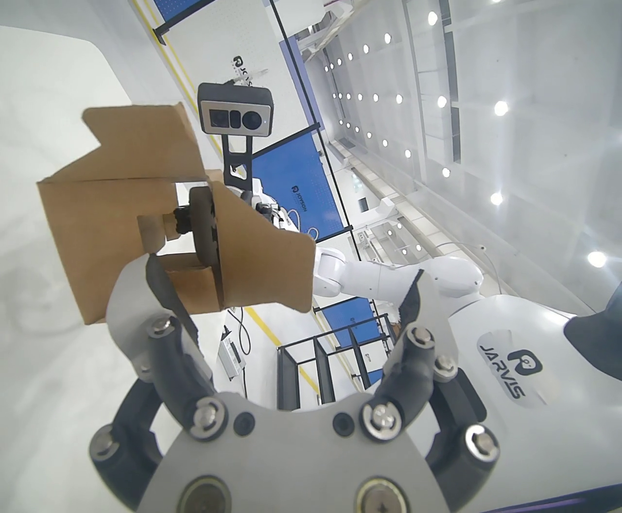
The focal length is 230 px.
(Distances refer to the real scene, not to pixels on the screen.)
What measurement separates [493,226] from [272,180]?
3.97 m

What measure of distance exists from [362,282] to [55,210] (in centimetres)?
49.5

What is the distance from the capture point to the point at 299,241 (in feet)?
0.33

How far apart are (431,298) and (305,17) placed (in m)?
5.44

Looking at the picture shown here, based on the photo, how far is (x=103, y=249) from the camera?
11.2cm

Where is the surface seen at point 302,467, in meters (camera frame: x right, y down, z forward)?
(0.001, 0.044, 0.048)

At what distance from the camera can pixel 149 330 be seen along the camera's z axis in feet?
0.24

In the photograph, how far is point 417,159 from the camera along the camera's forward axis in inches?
197.66

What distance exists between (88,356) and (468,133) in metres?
5.15

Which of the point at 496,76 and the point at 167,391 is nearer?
the point at 167,391

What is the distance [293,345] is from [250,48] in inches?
116.87

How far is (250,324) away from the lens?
1.97 m

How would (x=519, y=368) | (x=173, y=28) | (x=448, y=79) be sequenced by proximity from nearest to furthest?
(x=519, y=368) → (x=173, y=28) → (x=448, y=79)

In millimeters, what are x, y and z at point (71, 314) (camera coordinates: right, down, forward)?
(-253, 60, 246)

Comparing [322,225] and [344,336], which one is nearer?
[322,225]

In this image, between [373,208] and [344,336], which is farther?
[373,208]

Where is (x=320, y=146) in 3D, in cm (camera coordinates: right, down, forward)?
(27.1, -132.2, 267.7)

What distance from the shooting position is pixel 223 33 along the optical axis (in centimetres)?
208.3

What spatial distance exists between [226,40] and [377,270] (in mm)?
2811

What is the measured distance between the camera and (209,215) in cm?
15.0

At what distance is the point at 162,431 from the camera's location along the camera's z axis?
0.30 meters

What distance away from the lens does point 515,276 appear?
386.8 centimetres

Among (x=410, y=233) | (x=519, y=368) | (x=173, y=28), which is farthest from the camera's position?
(x=410, y=233)
